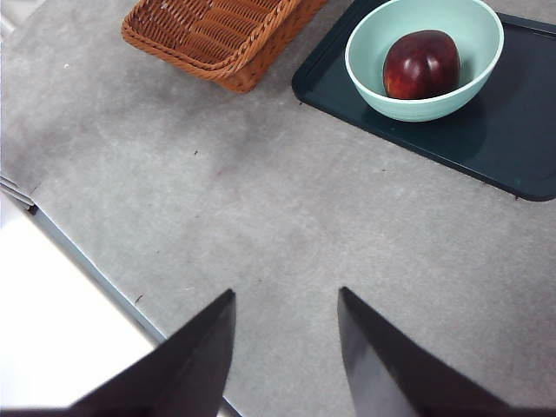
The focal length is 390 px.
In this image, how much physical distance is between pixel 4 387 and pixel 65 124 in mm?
312

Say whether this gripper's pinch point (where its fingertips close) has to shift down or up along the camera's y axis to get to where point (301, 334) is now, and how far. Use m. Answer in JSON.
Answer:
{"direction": "down", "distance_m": 0.069}

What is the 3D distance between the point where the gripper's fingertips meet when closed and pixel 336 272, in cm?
19.9

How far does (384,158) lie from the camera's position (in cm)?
34.9

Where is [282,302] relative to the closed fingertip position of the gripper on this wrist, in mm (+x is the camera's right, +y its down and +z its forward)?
(-3, 48, 196)

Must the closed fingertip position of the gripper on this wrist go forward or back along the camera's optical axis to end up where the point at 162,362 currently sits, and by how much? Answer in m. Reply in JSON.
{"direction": "back", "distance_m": 0.043}

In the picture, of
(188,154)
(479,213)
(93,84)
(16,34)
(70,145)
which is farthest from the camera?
(16,34)

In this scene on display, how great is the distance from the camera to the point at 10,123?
54.6 centimetres

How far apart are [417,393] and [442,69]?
0.971 feet

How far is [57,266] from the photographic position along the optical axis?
408 mm

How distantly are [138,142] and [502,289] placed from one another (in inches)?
15.32

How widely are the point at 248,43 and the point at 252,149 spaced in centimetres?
10.0

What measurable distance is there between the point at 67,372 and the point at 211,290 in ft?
0.49

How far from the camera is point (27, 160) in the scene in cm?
49.9

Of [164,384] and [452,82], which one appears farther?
[452,82]

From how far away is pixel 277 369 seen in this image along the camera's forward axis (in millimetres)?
298

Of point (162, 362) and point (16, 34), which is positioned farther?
point (16, 34)

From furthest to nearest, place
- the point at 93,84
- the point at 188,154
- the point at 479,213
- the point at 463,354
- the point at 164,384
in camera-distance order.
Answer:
the point at 93,84 > the point at 188,154 > the point at 479,213 > the point at 463,354 > the point at 164,384

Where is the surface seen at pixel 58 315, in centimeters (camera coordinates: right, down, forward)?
(-21.8, 10.5, 37.9)

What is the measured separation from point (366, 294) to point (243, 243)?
0.385 ft

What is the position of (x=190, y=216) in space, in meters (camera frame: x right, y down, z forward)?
(-0.092, 0.009, 0.384)

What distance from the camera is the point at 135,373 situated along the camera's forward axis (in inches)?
3.03

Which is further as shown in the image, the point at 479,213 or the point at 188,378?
the point at 479,213

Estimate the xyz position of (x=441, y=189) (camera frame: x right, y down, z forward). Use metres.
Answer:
(0.128, -0.014, 0.321)

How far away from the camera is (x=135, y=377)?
2.96 inches

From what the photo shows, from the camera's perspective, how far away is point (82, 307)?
375mm

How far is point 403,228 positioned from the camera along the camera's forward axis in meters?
0.32
